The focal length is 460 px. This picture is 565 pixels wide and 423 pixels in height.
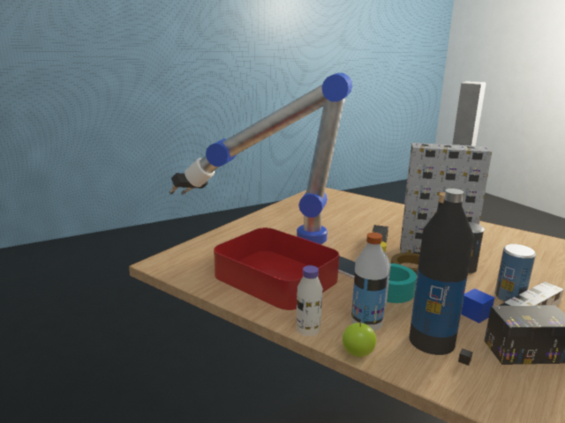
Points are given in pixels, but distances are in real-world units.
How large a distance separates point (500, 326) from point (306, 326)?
36.0cm

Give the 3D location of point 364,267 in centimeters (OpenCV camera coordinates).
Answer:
(15.9, 10.9, 90.4)

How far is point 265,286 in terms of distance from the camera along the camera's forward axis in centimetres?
103.0

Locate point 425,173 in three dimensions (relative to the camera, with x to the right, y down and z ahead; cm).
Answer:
(36.9, -9.9, 119.3)

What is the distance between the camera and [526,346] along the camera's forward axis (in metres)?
0.839

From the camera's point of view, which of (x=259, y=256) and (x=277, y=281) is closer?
(x=277, y=281)

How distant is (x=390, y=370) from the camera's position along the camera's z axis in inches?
32.77

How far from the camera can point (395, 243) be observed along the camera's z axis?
135.6 cm

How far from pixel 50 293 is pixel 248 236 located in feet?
4.857

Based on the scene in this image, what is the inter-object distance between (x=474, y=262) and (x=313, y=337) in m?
0.503

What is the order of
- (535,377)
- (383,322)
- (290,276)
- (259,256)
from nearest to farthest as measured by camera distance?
1. (535,377)
2. (383,322)
3. (290,276)
4. (259,256)

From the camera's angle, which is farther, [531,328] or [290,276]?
[290,276]

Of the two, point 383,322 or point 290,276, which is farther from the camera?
point 290,276

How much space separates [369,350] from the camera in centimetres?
84.3

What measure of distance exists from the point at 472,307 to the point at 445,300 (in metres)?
0.188

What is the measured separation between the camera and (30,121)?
8.488 feet

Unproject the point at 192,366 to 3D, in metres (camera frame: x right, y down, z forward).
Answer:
(-0.340, 0.588, 1.761)

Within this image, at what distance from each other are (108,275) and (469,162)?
192.0cm

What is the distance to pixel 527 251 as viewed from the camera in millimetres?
1028

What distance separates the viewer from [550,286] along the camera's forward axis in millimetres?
1053

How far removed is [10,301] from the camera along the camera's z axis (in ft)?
7.109

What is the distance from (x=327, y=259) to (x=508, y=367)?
46.6 centimetres

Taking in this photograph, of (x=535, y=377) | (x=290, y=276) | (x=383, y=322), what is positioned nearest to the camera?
(x=535, y=377)
